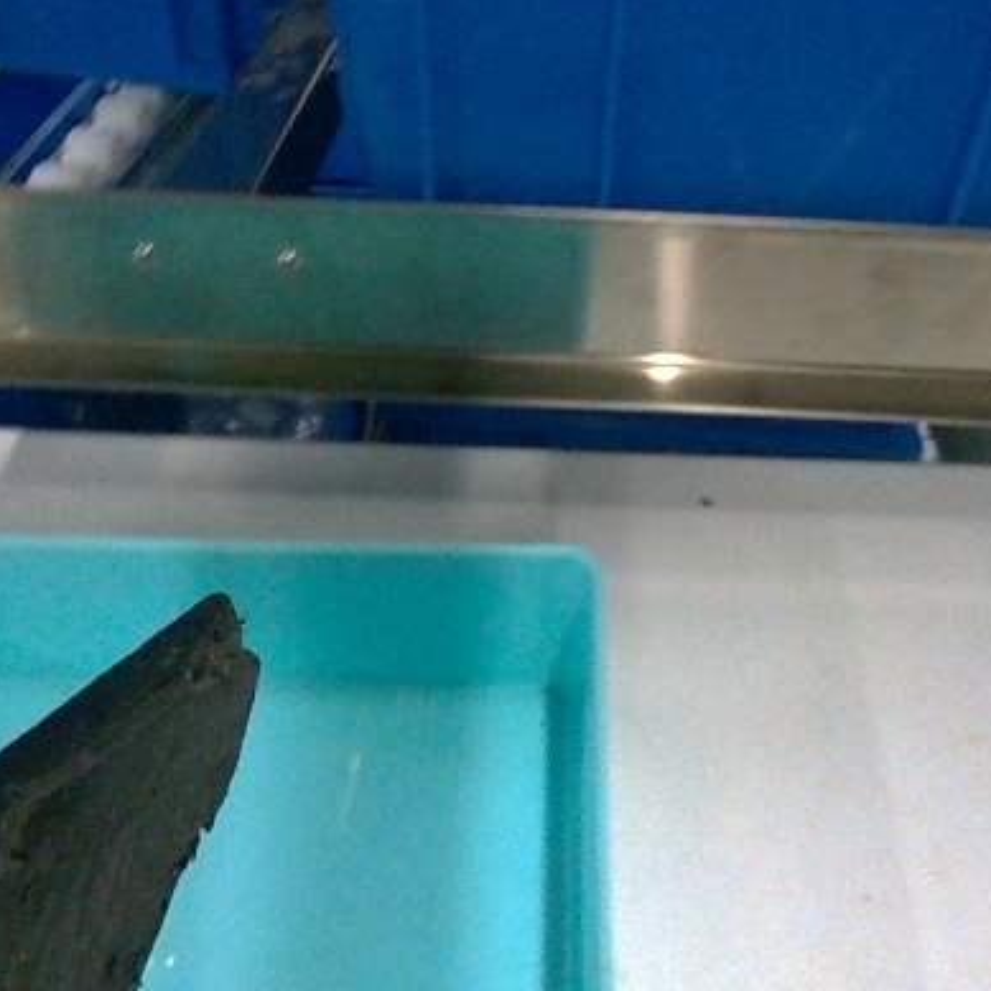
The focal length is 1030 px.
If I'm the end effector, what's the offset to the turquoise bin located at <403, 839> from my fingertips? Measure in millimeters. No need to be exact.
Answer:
left 83mm, down 281mm and forward 183mm
